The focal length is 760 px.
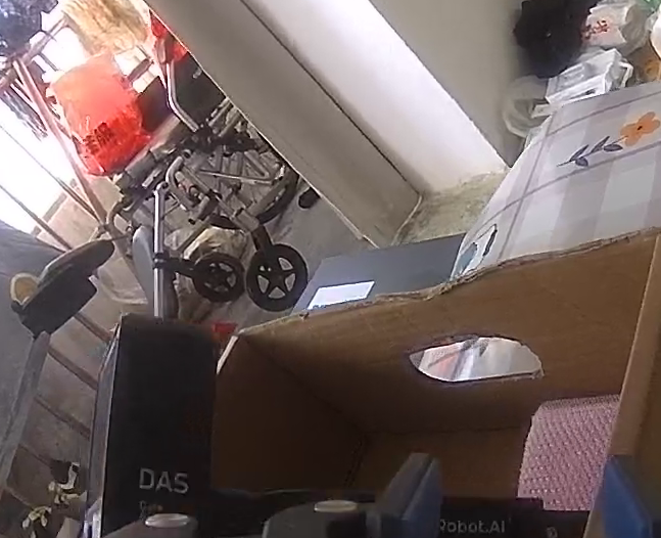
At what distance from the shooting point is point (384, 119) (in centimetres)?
172.5

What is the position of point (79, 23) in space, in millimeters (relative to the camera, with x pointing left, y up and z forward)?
(939, 866, 2574)

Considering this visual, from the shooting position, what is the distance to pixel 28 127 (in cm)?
249.5

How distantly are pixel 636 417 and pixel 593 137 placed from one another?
429 millimetres

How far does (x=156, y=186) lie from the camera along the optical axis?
2061mm

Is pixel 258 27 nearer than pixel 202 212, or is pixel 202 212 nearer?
pixel 258 27

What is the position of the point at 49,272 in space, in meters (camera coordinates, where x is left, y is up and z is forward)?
(0.795, -0.003, 2.058)

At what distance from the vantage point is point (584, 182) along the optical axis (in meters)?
0.569

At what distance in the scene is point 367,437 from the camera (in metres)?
0.507

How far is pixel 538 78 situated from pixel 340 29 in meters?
0.480

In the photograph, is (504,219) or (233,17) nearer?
(504,219)

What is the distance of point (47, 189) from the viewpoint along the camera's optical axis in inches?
100.90

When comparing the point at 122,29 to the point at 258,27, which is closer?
the point at 258,27

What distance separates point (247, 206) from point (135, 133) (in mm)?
412

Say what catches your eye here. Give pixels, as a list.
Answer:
- sponge (558, 458)
- black box (154, 417)

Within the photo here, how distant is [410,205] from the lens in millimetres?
1819

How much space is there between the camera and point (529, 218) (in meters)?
0.599

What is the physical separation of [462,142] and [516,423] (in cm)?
132.0
